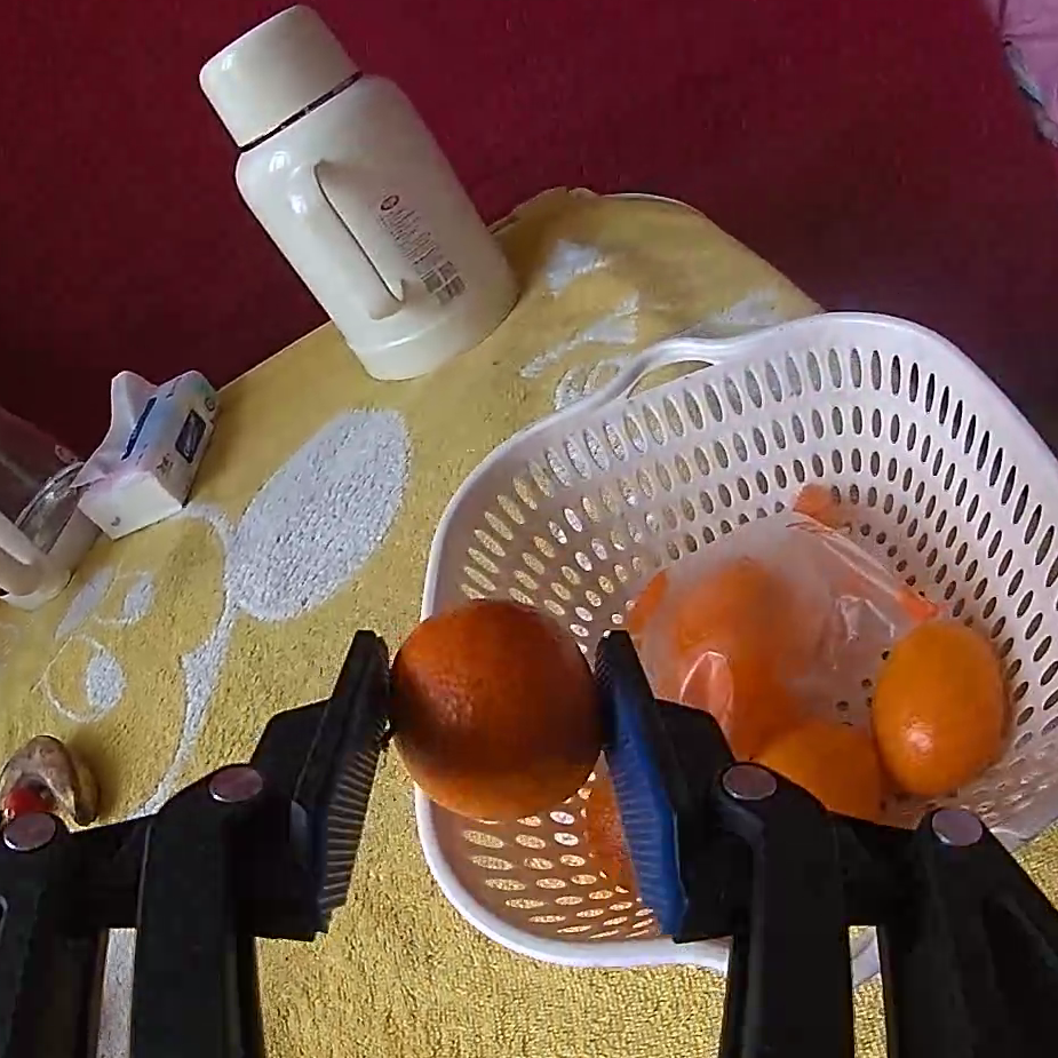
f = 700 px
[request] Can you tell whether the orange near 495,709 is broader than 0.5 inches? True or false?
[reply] True
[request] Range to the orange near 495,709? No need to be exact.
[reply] ~4 inches
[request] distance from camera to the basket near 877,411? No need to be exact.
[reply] ~8 inches
